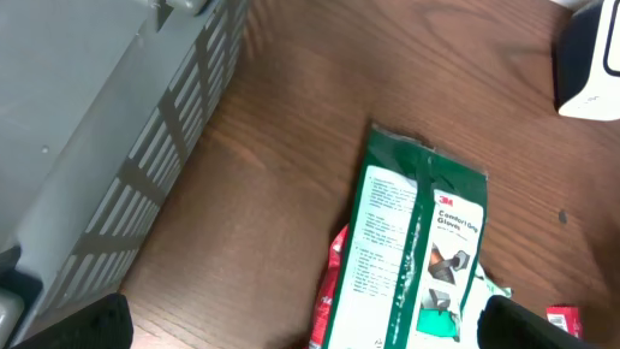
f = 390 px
Q1. which one closer to camera, pixel column 454, row 27 or pixel column 177, row 217? Reply in plain English.
A1. When pixel column 454, row 27 and pixel column 177, row 217 are compared by distance to the camera, the closer is pixel column 177, row 217.

